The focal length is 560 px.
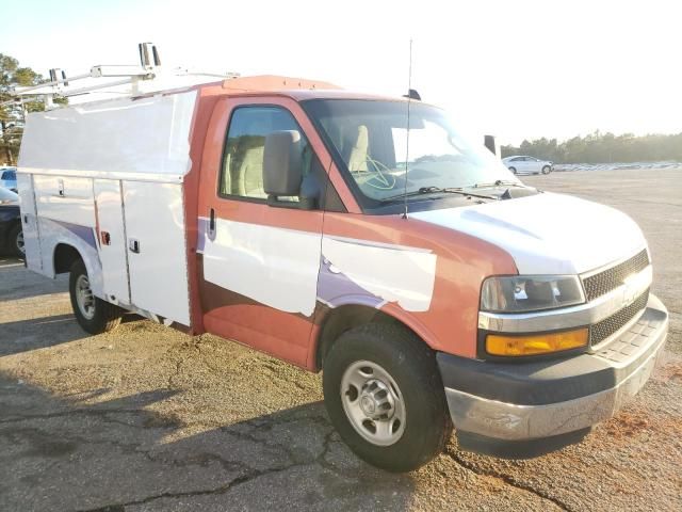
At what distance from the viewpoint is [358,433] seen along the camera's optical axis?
10.9 feet

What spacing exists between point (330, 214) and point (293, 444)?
4.86 ft

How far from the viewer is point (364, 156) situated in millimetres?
3520

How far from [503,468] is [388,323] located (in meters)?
1.10

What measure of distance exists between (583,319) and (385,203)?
1224 millimetres

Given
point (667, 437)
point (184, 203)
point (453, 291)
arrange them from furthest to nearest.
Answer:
point (184, 203) → point (667, 437) → point (453, 291)

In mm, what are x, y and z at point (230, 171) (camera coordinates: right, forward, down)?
(-787, 4020, -604)

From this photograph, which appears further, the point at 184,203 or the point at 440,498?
the point at 184,203

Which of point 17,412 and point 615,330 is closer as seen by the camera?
point 615,330

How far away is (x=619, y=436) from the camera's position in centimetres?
356

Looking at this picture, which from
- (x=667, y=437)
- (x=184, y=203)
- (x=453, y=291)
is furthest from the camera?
(x=184, y=203)

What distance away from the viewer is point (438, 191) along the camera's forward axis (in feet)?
11.5

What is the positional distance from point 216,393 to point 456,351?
228cm

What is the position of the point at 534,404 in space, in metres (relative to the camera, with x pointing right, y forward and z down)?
(0.88, 2.58, 0.68)

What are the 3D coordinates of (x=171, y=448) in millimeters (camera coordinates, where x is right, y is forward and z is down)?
(-1079, 3576, 1221)

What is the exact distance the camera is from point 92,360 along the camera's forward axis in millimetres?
5172

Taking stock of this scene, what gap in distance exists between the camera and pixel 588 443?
350 centimetres

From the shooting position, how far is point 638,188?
22.9 metres

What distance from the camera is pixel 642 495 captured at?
298cm

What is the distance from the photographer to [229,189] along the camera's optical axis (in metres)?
4.00

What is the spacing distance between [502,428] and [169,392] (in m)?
2.76

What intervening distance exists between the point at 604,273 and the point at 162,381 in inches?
135

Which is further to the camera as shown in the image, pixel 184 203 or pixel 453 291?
pixel 184 203
